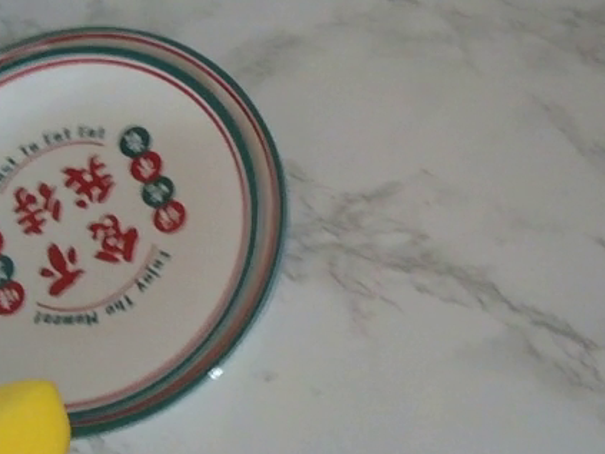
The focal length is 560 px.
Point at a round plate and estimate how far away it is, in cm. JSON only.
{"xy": [79, 294], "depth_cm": 26.8}
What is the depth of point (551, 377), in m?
0.270
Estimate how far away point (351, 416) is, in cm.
26.8
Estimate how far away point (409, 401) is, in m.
0.269
